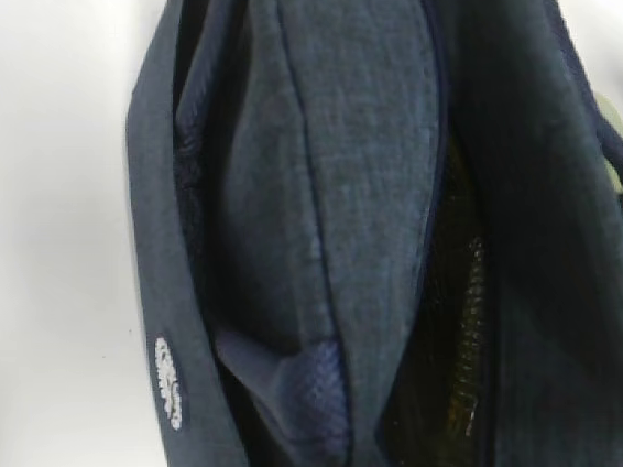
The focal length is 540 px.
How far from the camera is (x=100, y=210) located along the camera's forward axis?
1.040ft

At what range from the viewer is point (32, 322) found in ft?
1.01

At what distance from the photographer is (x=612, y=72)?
0.38m

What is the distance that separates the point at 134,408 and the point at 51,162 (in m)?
0.15

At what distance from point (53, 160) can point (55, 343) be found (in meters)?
0.10

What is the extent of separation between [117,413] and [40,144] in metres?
0.16

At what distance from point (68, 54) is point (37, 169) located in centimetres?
7.1

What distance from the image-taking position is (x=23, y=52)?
0.32 meters

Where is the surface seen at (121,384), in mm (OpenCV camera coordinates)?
(-108, 86, 311)

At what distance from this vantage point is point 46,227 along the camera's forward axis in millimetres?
313

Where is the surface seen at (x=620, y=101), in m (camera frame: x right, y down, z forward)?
(0.214, -0.091, 0.375)

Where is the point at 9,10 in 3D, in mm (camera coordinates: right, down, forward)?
(-178, -131, 321)

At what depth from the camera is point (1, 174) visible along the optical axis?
31.2cm

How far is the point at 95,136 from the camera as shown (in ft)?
1.05

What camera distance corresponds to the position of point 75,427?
0.30m

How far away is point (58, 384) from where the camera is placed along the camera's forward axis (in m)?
0.31

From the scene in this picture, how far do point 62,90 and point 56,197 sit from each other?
0.208 ft

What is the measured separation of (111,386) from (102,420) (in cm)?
1.9
